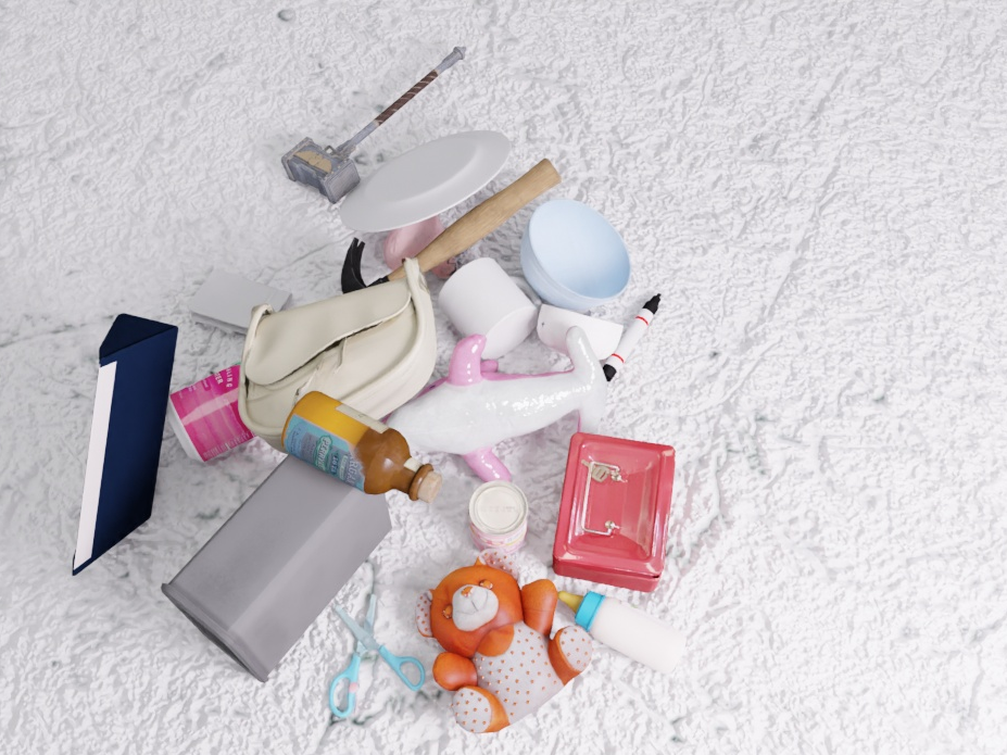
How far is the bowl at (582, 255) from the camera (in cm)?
126.2
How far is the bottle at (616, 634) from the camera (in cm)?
108.0
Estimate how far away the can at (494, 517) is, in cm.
112.1
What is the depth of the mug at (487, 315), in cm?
124.4
